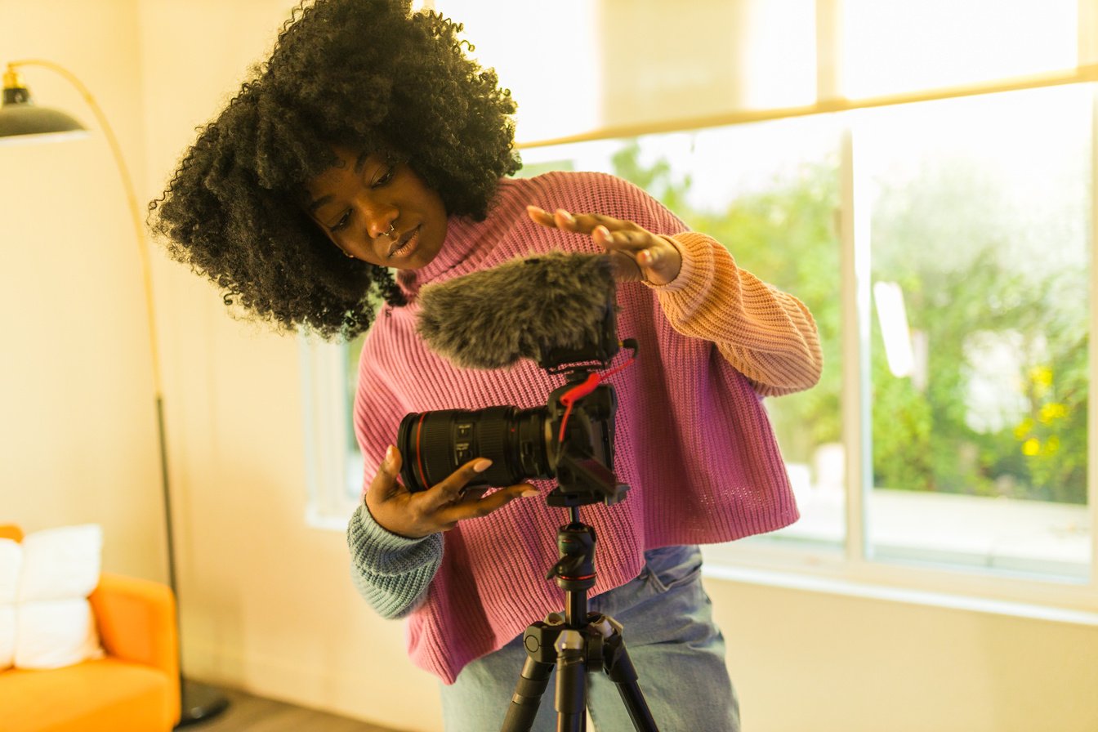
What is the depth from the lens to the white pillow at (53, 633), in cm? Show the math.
Edge pixels: (14, 650), (103, 650)
Real size across the line of sight ≈ 23.1 cm
Size in the image = 103 − 14 = 89 px
Focal length ≈ 930 px
Distance from the camera = focal length × real size / size in the image = 930 × 23.1 / 89 = 241.4 cm
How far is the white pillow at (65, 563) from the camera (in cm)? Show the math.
Edge pixels: (22, 563), (101, 563)
Real size across the line of sight ≈ 21.3 cm
Size in the image = 101 − 22 = 79 px
Distance from the camera = focal length × real size / size in the image = 930 × 21.3 / 79 = 250.7 cm
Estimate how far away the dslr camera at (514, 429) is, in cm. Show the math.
Edge pixels: (398, 426), (614, 424)
Real size across the line of sight ≈ 22.9 cm
Size in the image = √((614 − 398)² + (426 − 424)²) = 216 px
Distance from the camera = focal length × real size / size in the image = 930 × 22.9 / 216 = 98.6 cm
